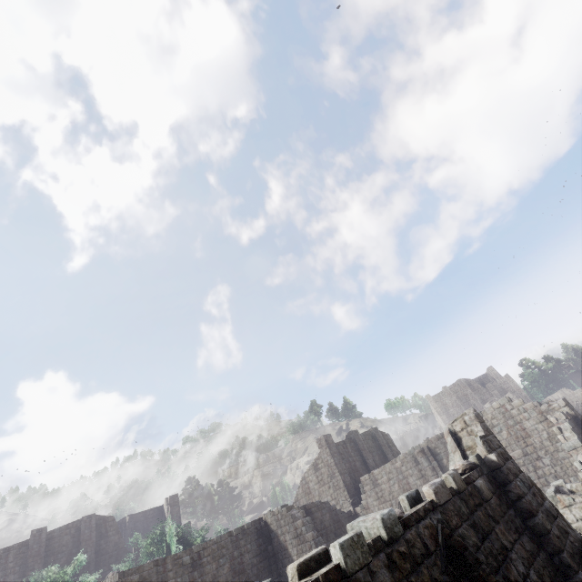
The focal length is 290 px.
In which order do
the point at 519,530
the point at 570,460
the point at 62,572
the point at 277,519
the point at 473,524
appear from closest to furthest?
the point at 473,524 < the point at 519,530 < the point at 570,460 < the point at 277,519 < the point at 62,572

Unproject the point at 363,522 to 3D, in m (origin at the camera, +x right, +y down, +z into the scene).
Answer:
(1.18, 3.78, 4.75)

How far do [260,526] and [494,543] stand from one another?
70.2 ft

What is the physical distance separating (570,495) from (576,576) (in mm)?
5709

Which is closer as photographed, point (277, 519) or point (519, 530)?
point (519, 530)

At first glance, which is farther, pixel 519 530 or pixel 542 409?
pixel 542 409

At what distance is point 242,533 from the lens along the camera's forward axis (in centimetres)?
2100

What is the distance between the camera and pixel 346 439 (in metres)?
33.6

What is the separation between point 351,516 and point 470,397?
206 ft

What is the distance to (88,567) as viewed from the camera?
30.1 metres

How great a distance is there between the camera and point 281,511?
21000 millimetres

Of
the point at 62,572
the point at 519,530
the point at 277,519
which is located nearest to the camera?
the point at 519,530

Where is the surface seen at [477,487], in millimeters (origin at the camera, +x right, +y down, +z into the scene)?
(4433, 4670, 6902)

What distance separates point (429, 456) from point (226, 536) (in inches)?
634

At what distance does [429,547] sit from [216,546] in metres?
20.9

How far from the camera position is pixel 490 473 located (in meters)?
7.80

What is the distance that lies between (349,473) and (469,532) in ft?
94.1

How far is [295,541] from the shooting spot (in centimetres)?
1967

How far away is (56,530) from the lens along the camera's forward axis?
102 feet

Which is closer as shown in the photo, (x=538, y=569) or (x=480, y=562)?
(x=480, y=562)

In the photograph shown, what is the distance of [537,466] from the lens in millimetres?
18391

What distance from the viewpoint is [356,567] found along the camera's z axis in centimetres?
384

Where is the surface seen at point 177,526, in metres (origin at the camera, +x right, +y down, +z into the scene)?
(-11.67, 24.22, 29.98)
